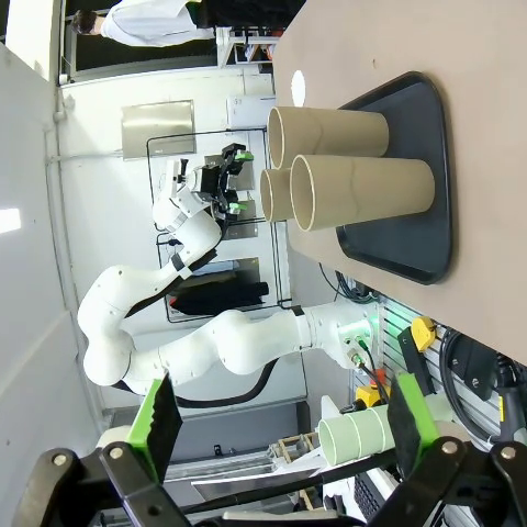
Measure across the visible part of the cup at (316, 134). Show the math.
True span ≈ 16.9 cm
Edges: (269, 138), (388, 130)
Span in the image = sqrt((388 - 269)^2 + (138 - 130)^2) = 119 px
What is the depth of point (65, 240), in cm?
385.9
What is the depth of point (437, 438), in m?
0.100
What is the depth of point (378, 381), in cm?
89.7
